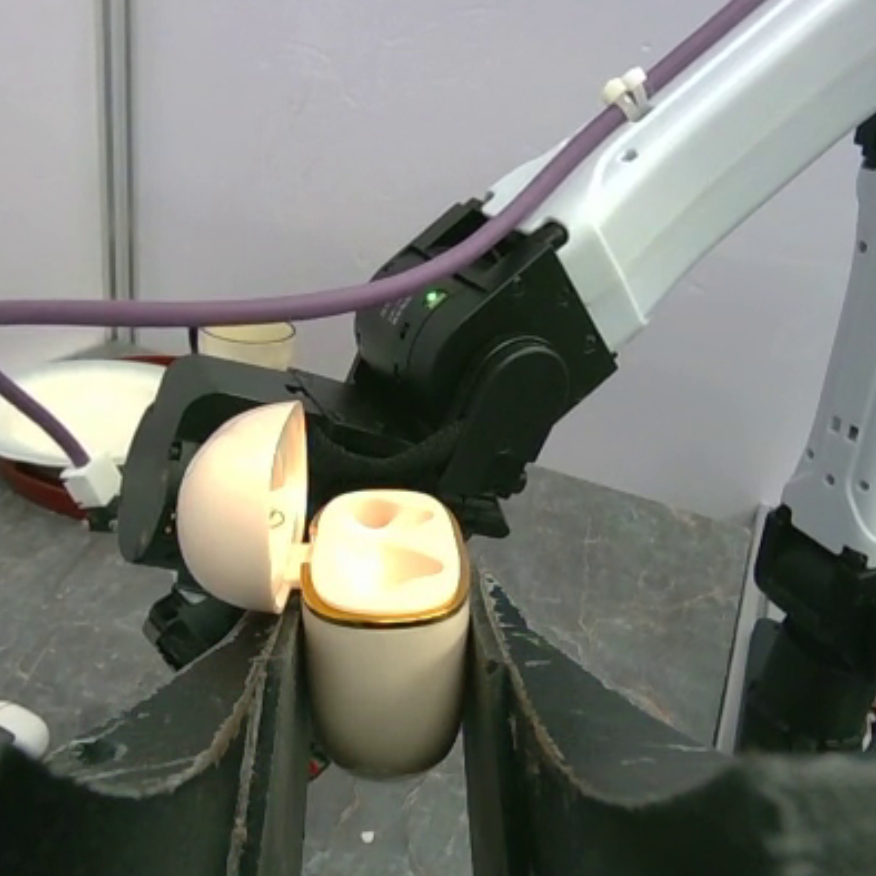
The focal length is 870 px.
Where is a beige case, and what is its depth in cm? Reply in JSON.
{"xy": [381, 563], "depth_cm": 12.0}
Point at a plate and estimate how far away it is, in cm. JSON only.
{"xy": [101, 399], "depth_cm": 77.3}
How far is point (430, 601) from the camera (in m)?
0.11
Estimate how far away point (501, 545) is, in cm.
69.0
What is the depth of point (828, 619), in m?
0.46
